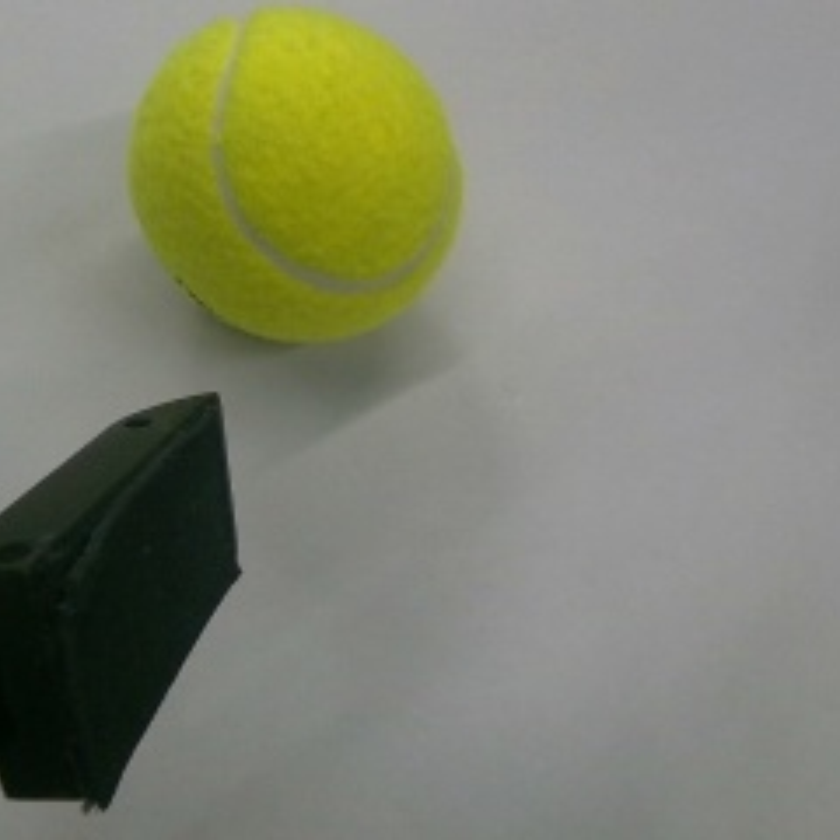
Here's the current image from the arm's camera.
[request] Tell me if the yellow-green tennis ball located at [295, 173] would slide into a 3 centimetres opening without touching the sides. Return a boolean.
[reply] False
